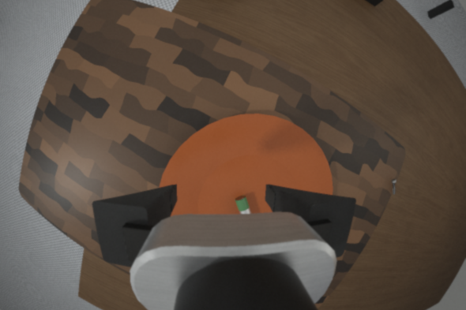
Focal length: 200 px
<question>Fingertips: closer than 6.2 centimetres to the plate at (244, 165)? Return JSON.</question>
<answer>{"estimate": false}</answer>
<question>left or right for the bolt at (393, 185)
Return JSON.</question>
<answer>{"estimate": "right"}</answer>
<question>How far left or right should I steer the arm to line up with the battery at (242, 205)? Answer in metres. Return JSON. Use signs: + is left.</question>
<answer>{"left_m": -0.030}</answer>
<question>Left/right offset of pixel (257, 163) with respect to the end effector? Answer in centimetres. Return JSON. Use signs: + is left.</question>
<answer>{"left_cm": -5.0}</answer>
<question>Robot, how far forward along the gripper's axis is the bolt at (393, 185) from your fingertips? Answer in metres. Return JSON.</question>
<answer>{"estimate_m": 0.085}</answer>
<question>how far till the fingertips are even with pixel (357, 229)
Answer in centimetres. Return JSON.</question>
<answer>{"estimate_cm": 8.9}</answer>
